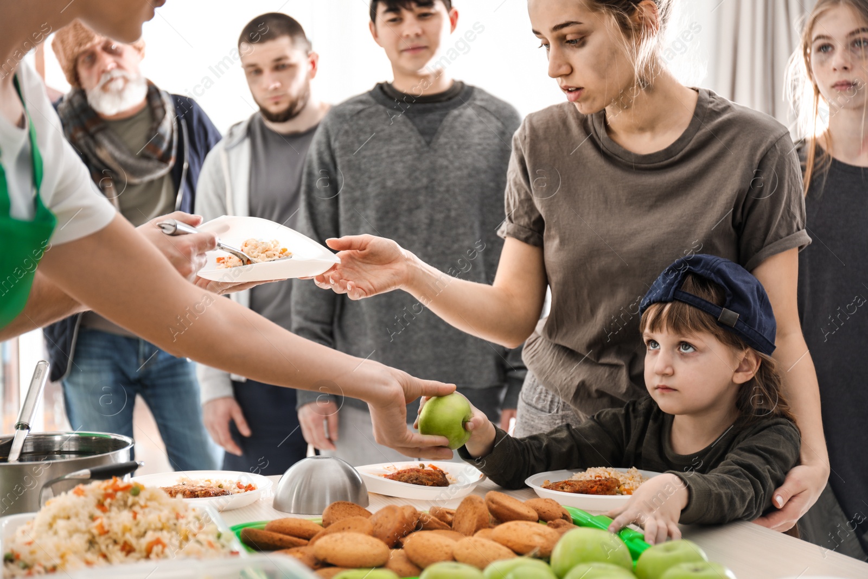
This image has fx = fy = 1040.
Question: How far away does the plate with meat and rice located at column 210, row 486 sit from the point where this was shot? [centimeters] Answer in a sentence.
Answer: The plate with meat and rice located at column 210, row 486 has a depth from the camera of 138 centimetres.

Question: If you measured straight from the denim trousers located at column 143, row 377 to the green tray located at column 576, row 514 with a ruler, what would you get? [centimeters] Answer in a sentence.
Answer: The Euclidean distance from the denim trousers located at column 143, row 377 to the green tray located at column 576, row 514 measures 135 centimetres.

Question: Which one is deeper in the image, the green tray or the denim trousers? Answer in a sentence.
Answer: In terms of distance to the camera, between the denim trousers and the green tray the larger belongs to the denim trousers.

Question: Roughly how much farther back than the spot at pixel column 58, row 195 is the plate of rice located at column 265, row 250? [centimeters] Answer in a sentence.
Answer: The plate of rice located at column 265, row 250 is more remote from the camera than the spot at pixel column 58, row 195 by 49 centimetres.

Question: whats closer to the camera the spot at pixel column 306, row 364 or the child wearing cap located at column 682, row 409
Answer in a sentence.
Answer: Between the spot at pixel column 306, row 364 and the child wearing cap located at column 682, row 409, the lens is nearest to the spot at pixel column 306, row 364.

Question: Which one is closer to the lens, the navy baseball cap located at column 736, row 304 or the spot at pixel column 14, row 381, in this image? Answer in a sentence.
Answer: Checking the navy baseball cap located at column 736, row 304 against the spot at pixel column 14, row 381, the one with less depth is the navy baseball cap located at column 736, row 304.

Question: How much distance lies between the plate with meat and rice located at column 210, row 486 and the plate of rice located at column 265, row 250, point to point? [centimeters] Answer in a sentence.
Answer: The vector from the plate with meat and rice located at column 210, row 486 to the plate of rice located at column 265, row 250 has a length of 40 centimetres.

